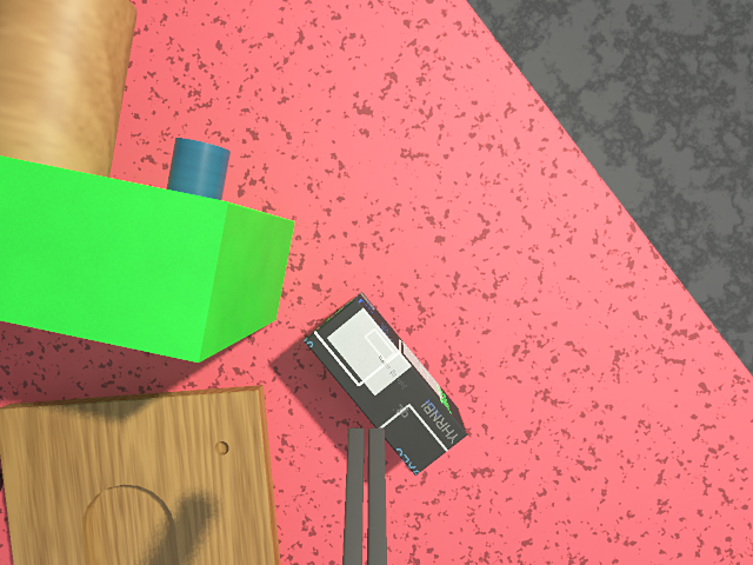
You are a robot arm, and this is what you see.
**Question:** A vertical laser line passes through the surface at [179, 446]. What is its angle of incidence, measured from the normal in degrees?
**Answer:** around 0 degrees

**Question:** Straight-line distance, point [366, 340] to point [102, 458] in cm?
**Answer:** around 14.5cm

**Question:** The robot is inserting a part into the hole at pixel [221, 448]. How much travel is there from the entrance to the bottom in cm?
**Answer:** around 0.4cm

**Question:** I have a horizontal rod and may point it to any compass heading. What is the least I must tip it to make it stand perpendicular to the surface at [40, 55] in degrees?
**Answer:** around 70 degrees

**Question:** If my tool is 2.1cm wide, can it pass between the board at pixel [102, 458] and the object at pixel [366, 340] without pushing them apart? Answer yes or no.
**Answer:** yes

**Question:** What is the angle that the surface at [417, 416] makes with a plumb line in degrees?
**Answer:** around 90 degrees

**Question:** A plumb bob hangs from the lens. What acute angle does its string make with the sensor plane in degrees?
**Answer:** around 86 degrees

